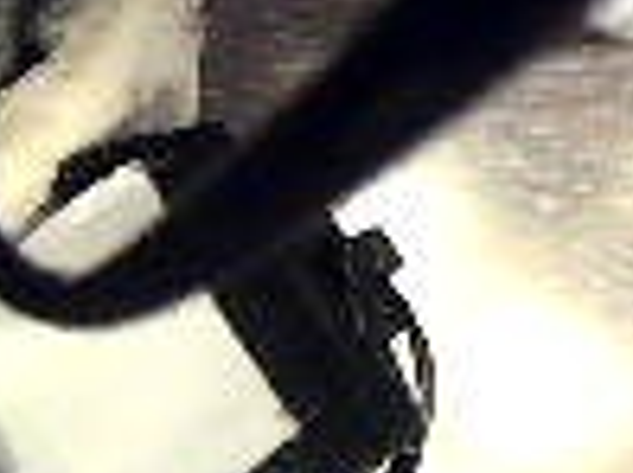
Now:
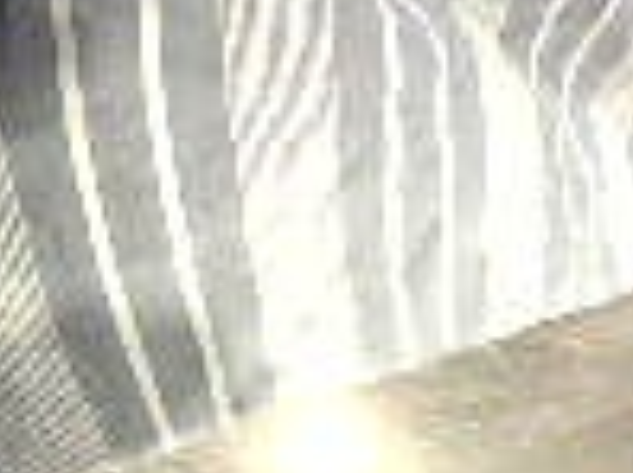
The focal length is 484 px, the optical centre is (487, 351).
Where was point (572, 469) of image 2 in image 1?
out of view
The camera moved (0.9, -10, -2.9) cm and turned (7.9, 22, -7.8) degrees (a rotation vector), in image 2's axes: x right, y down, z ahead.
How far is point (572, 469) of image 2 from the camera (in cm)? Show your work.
Match in image 1: out of view, so can't triangulate
Estimated depth ≈ 23.1 cm
